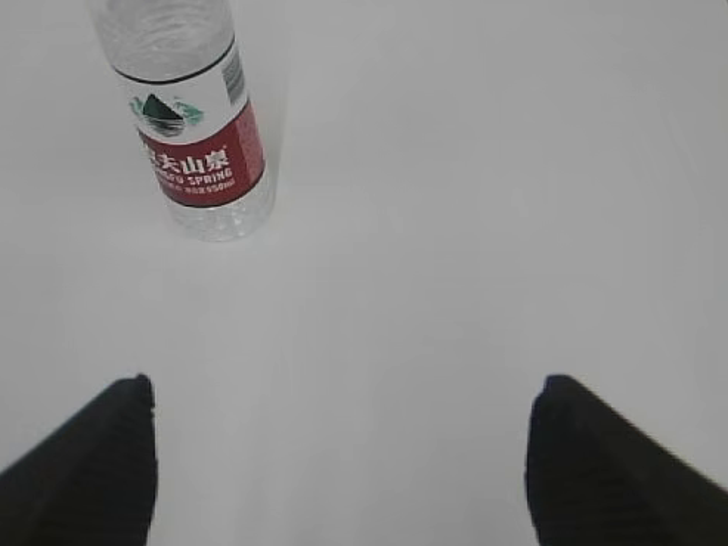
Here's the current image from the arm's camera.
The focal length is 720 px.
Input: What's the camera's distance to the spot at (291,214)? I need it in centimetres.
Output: 43.6 cm
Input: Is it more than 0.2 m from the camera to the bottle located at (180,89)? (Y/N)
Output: Y
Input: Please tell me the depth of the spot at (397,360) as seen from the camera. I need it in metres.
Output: 0.375 m
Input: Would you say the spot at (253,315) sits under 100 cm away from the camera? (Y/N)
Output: Y
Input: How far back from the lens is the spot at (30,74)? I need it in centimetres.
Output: 52.4 cm
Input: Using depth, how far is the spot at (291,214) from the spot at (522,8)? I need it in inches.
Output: 10.0 in
